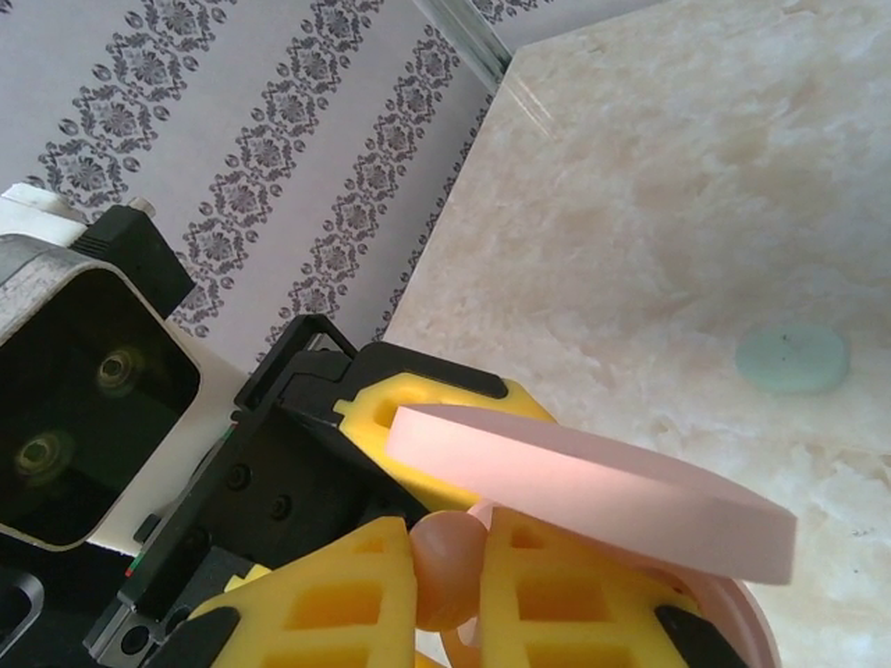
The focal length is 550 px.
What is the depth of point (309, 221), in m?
0.662
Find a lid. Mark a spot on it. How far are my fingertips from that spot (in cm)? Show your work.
Where the fingertips would meet: pixel (449, 546), depth ≈ 9.3 cm
Lid: pixel (629, 497), depth ≈ 6.2 cm
Forward = object depth - fingertip depth = 6.2 - 9.3 = -3.1 cm
Right of the fingertips ≈ 2.0 cm
Down from the fingertips ≈ -1.8 cm
Total distance = √(forward² + right² + down²) = √((-3.1)² + 2.0² + (-1.8)²) = 4.1 cm
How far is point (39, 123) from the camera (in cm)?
48.1
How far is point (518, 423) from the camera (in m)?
0.085
